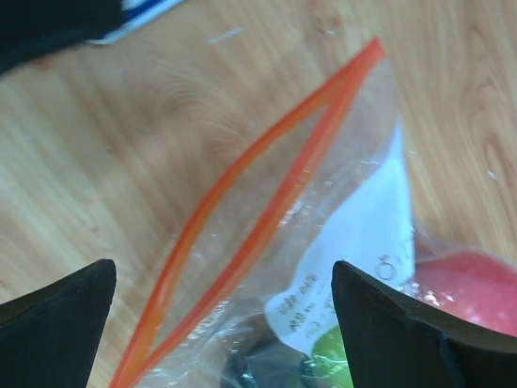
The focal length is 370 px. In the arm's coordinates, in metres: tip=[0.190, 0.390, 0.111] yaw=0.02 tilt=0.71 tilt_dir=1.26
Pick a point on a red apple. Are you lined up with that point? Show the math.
Red apple: at (467, 284)
Going straight down, the gripper lands at: (190, 226)
Error right in the image ≈ 0.172 m
Error up in the image ≈ -0.038 m
Image right, in the arm's axes = (cos(yaw), sin(yaw)) = (cos(0.02), sin(0.02)) = (1.000, 0.020)
Image up, in the arm's axes = (-sin(yaw), cos(yaw)) = (-0.020, 1.000)
Move = error right × image right + error up × image up = 0.172 × (1.000, 0.020) + (-0.038) × (-0.020, 1.000) = (0.173, -0.035) m
Target = tip + move = (0.190, 0.390) + (0.173, -0.035) = (0.363, 0.355) m
Distance to move = √(0.173² + (-0.035)²) = 0.177 m
Lined up (within 0.02 m)? 0.177 ≥ 0.02, so no
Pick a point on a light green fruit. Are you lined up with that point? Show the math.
Light green fruit: at (329, 357)
Going straight down, the gripper lands at: (190, 226)
Error right in the image ≈ 0.069 m
Error up in the image ≈ -0.067 m
Image right, in the arm's axes = (cos(yaw), sin(yaw)) = (cos(0.02), sin(0.02)) = (1.000, 0.020)
Image up, in the arm's axes = (-sin(yaw), cos(yaw)) = (-0.020, 1.000)
Move = error right × image right + error up × image up = 0.069 × (1.000, 0.020) + (-0.067) × (-0.020, 1.000) = (0.070, -0.066) m
Target = tip + move = (0.190, 0.390) + (0.070, -0.066) = (0.260, 0.324) m
Distance to move = √(0.070² + (-0.066)²) = 0.096 m
Lined up (within 0.02 m)? 0.096 ≥ 0.02, so no
